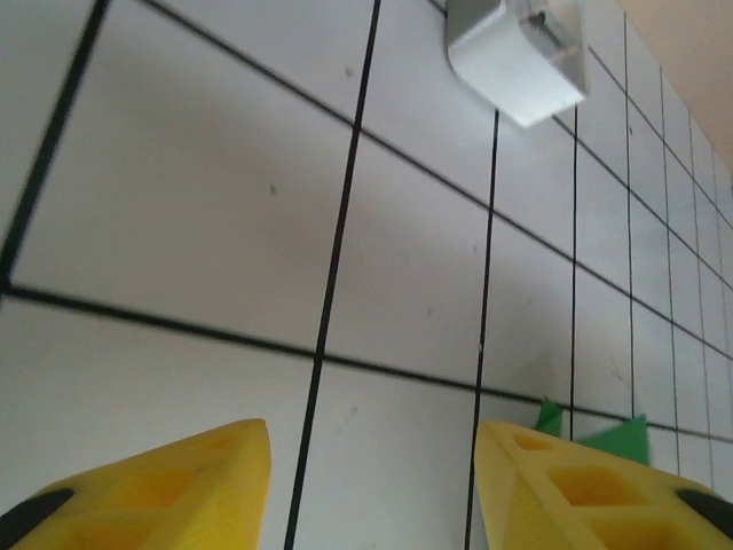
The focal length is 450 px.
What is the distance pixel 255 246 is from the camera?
160 mm

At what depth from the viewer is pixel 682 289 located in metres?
0.470

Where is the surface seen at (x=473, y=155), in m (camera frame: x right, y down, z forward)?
(0.061, -0.068, 0.253)

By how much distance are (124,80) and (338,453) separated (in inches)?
5.77

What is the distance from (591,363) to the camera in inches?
12.47

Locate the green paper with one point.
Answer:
(619, 435)

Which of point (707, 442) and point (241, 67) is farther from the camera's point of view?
point (707, 442)

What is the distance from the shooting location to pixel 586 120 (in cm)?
36.0

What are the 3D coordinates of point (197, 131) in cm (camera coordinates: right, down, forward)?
(-5.6, -4.9, 15.1)

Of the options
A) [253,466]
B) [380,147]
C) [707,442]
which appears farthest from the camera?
[707,442]

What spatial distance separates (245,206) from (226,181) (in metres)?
0.011

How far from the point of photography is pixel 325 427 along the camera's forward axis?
17.0 cm

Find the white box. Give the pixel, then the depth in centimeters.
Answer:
(514, 57), 24.0 centimeters

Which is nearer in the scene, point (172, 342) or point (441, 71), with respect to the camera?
point (172, 342)

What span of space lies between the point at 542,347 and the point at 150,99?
0.797 feet

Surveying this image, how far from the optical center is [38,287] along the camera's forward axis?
11.8 centimetres

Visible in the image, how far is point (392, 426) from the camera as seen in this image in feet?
0.626

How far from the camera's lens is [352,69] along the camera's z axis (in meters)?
0.200

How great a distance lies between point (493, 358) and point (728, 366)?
499 millimetres
